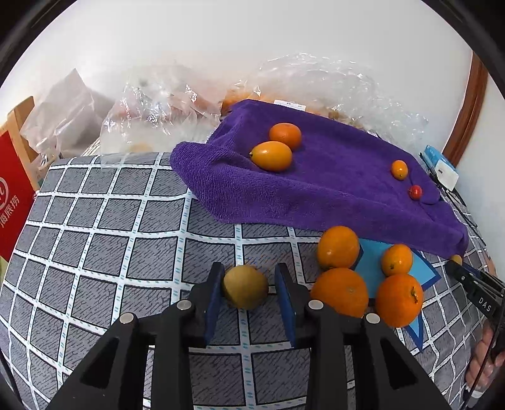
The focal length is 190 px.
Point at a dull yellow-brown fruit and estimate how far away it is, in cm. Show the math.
Pixel: (245, 286)
Opposite edges: (227, 300), (262, 272)
Size in pixels = sqrt((262 - 227)^2 + (300 - 272)^2) = 45 px
True size ≈ 2.5 cm
Distance = focal length * true size / size in pixels = 190 * 2.5 / 45 = 10.6 cm
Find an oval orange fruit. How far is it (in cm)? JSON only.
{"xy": [272, 156], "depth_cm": 18.0}
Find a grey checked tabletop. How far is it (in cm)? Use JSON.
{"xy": [95, 240], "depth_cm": 12.1}
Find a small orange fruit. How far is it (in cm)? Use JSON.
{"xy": [399, 169], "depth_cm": 23.3}
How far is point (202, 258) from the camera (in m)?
0.13
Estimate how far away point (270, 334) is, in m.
0.10
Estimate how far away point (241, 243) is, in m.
0.14
